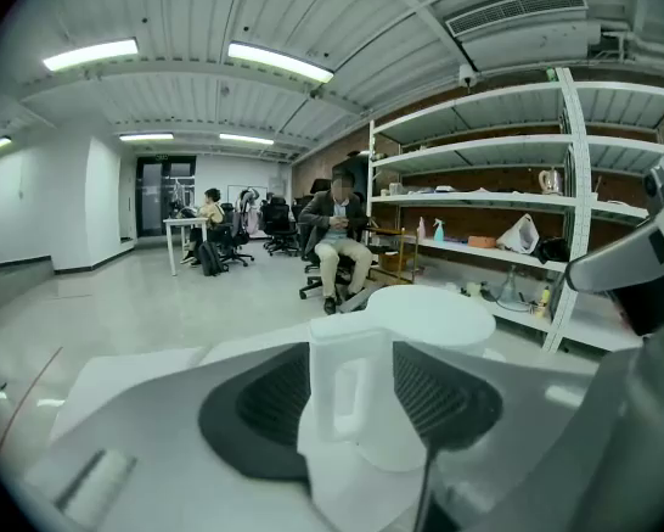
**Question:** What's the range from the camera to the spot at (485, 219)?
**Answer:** 1.46 metres.

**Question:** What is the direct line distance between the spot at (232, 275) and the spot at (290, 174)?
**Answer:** 4.00 metres.

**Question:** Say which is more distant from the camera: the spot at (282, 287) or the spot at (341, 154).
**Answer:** The spot at (341, 154).

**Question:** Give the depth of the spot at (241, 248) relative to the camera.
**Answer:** 3.87 metres.

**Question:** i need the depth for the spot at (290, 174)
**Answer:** 5.11 metres.

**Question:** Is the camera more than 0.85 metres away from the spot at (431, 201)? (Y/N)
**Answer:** Y.

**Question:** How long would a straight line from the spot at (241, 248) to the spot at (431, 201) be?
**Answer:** 3.76 metres.

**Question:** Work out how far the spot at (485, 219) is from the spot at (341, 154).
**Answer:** 2.96 metres.

